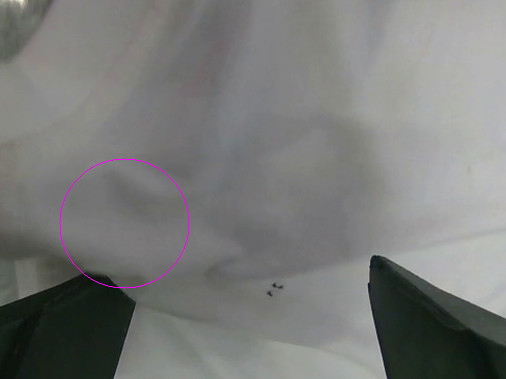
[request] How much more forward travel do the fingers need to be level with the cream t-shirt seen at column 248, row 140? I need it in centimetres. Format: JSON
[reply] {"estimate_cm": 3.3}
